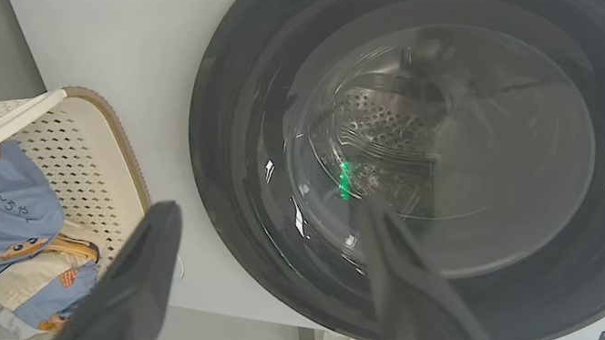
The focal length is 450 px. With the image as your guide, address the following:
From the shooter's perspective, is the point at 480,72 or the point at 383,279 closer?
the point at 383,279

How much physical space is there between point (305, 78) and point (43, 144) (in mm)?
304

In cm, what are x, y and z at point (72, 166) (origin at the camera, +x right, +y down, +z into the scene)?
(-26.5, -0.4, 50.8)

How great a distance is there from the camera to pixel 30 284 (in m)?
0.454

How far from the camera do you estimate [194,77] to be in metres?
0.452

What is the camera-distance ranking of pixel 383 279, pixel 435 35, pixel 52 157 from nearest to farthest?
pixel 383 279
pixel 435 35
pixel 52 157

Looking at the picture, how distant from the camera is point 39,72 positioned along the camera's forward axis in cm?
51.9

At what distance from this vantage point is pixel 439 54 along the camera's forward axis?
0.420 meters

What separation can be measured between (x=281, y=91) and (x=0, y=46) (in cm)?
32.1

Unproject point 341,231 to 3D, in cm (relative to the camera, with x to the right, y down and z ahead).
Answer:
(4.5, 7.3, 54.8)

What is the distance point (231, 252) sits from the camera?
541 millimetres

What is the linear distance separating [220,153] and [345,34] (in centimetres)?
17.6

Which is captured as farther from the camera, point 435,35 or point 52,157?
point 52,157

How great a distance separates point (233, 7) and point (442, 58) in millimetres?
200

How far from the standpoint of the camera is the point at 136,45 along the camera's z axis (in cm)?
44.3

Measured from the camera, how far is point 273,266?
1.773ft

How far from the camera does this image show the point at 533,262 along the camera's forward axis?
0.486m

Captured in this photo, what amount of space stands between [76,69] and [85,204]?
0.164 metres

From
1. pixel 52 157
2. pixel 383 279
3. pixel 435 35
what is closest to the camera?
pixel 383 279

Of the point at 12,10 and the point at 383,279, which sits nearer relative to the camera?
the point at 383,279

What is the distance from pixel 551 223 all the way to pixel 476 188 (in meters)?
0.077

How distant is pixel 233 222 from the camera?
0.513 metres

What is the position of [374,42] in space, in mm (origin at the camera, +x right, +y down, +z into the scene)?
(65, -116, 407)
